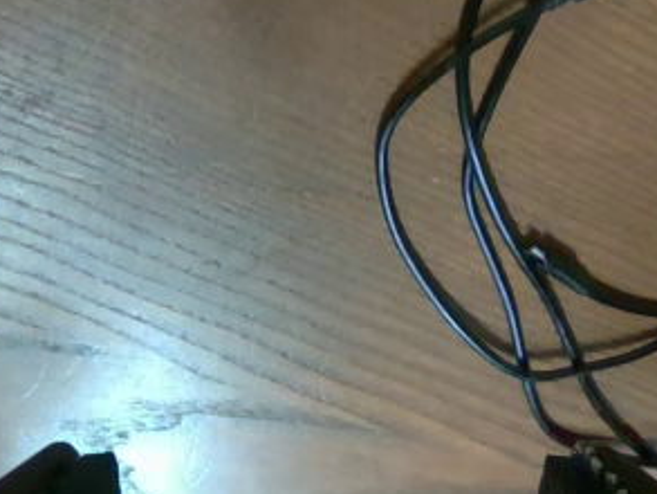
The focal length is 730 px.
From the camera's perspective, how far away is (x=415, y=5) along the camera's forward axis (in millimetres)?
233

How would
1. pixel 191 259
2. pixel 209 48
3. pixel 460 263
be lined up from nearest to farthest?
pixel 209 48 → pixel 191 259 → pixel 460 263

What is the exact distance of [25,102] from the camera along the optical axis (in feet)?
0.721

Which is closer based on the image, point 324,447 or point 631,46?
point 631,46

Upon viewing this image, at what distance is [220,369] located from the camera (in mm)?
263

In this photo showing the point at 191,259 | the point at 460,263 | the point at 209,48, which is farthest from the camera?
the point at 460,263

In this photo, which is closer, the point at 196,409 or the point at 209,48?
the point at 209,48

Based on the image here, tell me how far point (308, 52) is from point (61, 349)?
12.9cm

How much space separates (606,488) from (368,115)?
17.4cm

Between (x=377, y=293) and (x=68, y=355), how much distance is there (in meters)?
0.110

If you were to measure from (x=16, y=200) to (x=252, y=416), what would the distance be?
0.113m

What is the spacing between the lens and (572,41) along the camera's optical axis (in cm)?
24.7

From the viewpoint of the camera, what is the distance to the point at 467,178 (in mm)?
256

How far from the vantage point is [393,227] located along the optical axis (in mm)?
256

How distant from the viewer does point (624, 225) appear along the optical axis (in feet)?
0.906

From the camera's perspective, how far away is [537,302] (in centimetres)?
28.0

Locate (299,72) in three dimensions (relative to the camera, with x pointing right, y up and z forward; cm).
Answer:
(-0.9, 5.6, 23.3)

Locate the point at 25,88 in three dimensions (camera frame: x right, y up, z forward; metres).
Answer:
(-0.091, 0.048, 0.219)

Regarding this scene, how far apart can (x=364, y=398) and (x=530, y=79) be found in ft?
0.430

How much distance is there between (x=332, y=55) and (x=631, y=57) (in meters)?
0.107

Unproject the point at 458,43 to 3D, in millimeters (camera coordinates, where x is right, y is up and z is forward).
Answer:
(43, 67, 239)

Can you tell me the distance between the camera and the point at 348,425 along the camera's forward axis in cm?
28.1

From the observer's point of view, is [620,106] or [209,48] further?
[620,106]
